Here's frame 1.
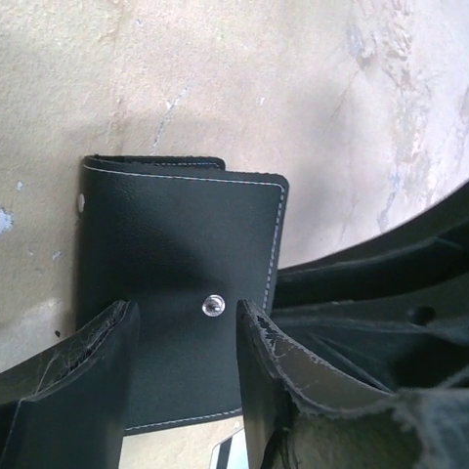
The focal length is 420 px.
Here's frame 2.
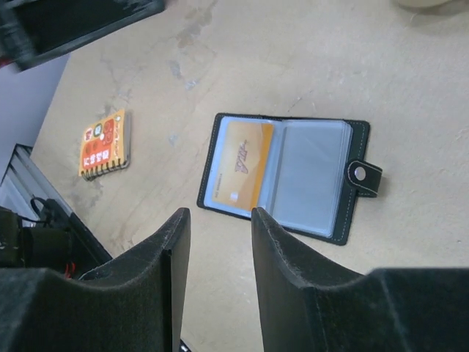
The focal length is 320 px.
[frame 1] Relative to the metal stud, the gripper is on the left.
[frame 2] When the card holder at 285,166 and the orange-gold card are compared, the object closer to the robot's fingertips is the card holder.
